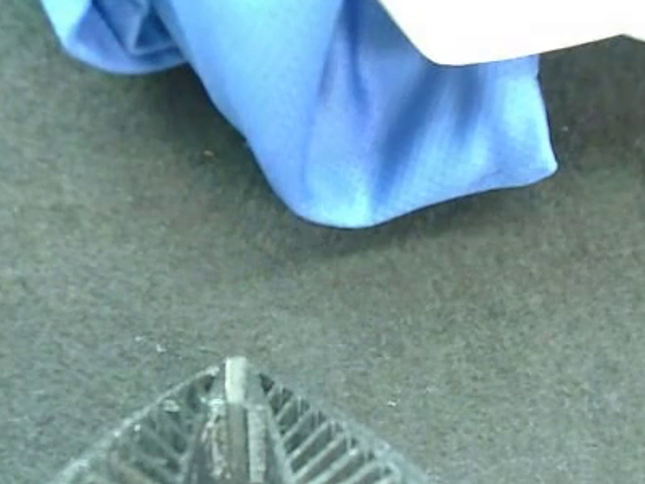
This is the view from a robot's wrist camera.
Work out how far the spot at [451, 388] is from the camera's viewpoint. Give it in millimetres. 152 mm
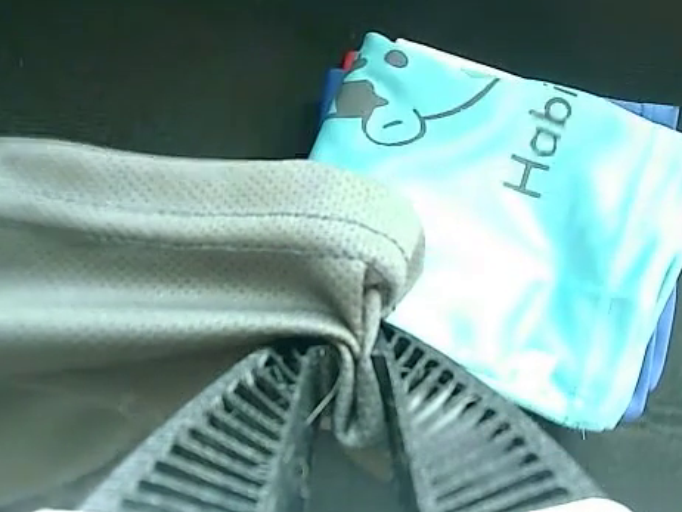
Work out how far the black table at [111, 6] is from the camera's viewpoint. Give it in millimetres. 363 mm
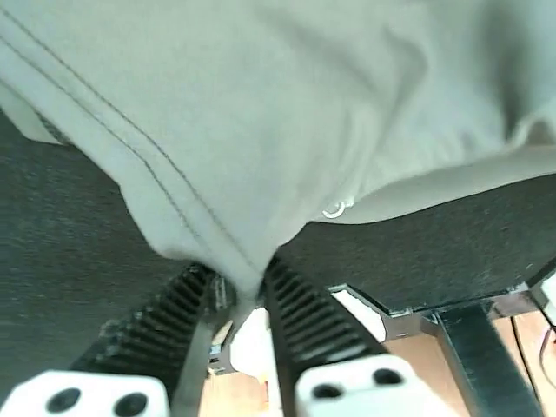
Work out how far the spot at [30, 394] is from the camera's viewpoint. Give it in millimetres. 78 mm
